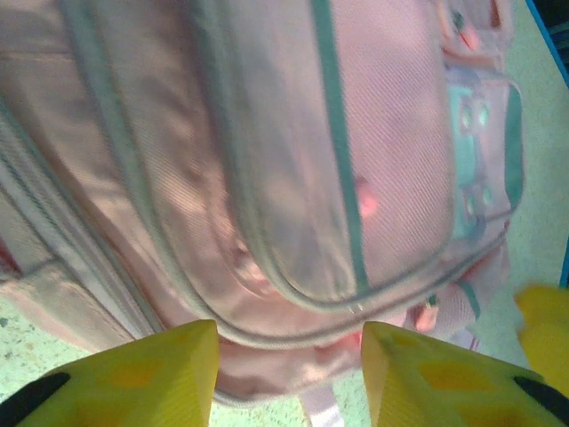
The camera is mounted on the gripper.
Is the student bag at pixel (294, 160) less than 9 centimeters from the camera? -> no
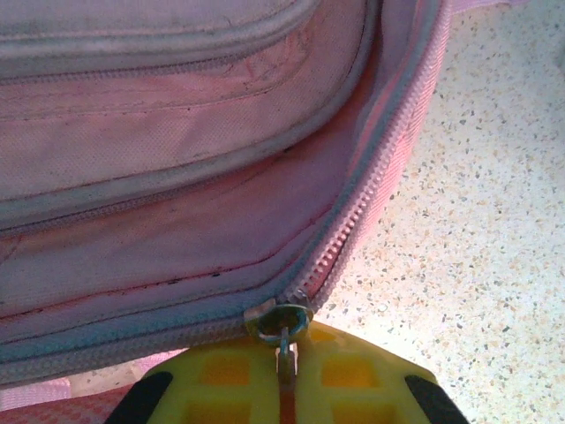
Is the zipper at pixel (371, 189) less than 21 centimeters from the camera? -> yes
